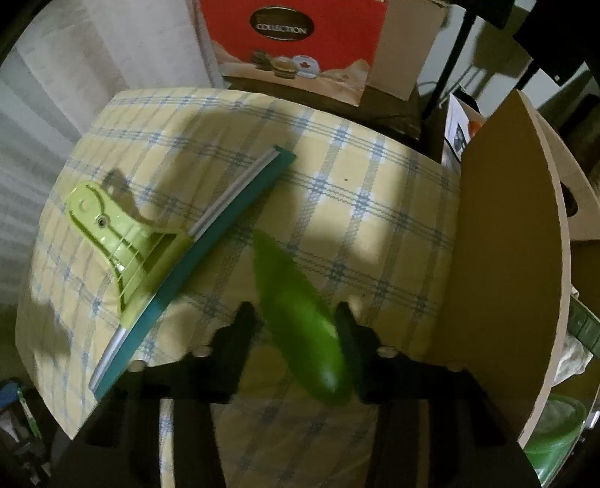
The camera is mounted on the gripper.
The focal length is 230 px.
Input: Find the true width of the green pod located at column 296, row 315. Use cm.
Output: It's about 3.5 cm across.
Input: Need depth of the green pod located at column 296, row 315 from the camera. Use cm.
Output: Roughly 12.6 cm from the viewpoint.
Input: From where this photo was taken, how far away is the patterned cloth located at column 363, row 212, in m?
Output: Roughly 0.143 m from the viewpoint.
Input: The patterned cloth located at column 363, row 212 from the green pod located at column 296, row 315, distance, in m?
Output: I'd say 0.077 m.
